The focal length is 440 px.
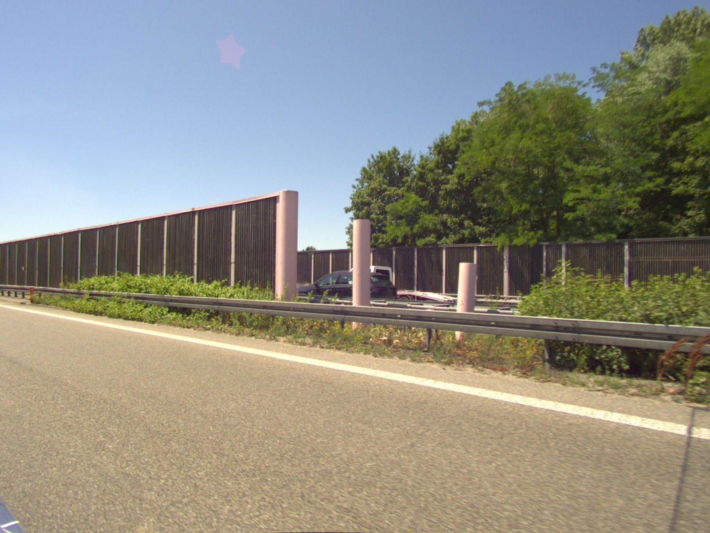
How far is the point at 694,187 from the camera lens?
78.9ft

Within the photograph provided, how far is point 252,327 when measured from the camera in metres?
10.9

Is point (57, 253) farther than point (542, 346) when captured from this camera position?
Yes

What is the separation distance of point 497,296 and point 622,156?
21303mm

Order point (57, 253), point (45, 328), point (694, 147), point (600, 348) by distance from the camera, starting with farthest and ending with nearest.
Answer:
point (694, 147), point (57, 253), point (45, 328), point (600, 348)

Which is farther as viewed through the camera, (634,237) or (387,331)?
(634,237)

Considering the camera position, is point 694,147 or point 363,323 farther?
point 694,147

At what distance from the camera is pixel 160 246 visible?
15714 millimetres

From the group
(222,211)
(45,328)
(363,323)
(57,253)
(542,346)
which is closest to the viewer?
(542,346)

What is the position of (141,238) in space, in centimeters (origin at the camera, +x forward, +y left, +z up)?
(1654, 823, 106)

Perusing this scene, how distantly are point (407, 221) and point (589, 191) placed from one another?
442 inches

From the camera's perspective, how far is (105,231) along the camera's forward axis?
1861cm

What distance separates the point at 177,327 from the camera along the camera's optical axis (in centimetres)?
1097

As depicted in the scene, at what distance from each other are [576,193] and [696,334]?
24925mm

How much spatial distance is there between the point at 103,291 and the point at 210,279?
4645mm

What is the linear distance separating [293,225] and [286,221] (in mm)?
238

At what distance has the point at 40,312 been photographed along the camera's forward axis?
628 inches

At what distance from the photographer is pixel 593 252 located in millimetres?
25315

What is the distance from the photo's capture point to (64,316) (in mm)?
14133

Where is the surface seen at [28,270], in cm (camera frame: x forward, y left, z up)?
(2501, 1940, -22)

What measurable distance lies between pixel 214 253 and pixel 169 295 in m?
1.91

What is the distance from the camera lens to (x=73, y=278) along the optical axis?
20.6 metres

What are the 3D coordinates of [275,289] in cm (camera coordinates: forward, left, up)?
(1192, 216, -62)
